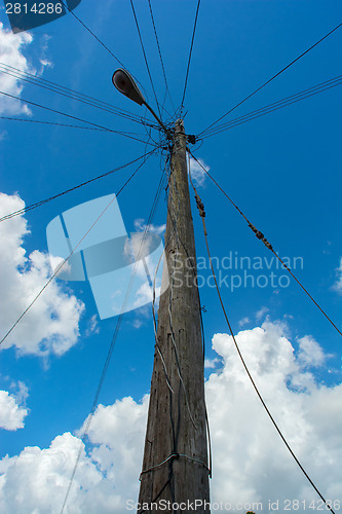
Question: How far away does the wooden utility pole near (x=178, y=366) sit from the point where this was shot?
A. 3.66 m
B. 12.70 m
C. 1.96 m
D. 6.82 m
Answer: A

